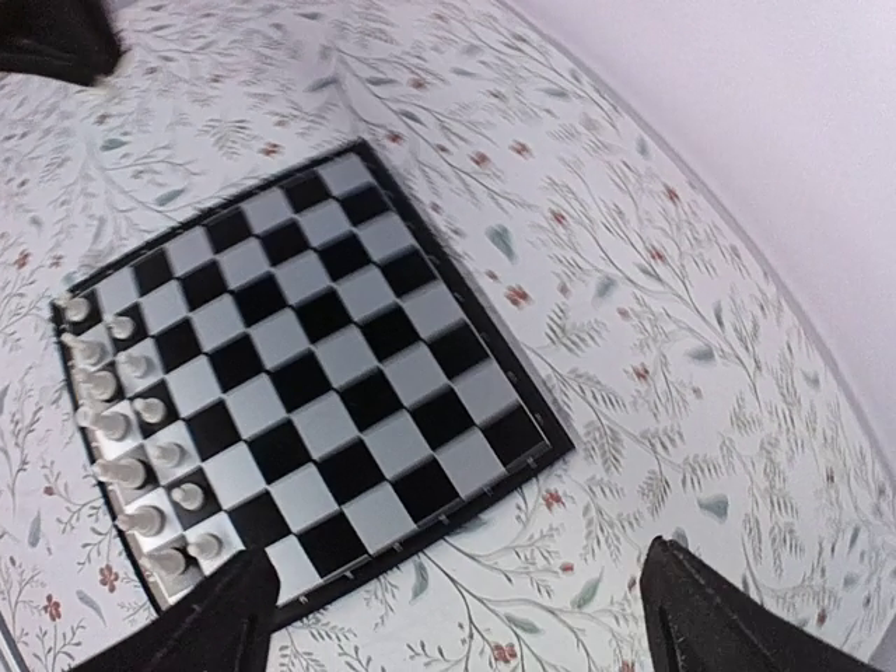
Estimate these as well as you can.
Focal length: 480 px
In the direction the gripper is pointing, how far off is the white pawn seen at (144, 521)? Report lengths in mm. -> 99 millimeters
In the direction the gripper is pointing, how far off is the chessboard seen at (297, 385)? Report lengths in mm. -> 178 millimeters
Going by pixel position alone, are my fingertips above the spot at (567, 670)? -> yes
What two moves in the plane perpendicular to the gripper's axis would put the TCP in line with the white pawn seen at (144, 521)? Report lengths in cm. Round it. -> left: 18 centimeters / down: 11 centimeters
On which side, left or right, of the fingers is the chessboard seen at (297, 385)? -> left
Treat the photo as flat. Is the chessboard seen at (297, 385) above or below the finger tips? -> above
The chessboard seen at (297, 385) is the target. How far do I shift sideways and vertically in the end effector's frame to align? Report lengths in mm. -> left: 94 millimeters / down: 61 millimeters
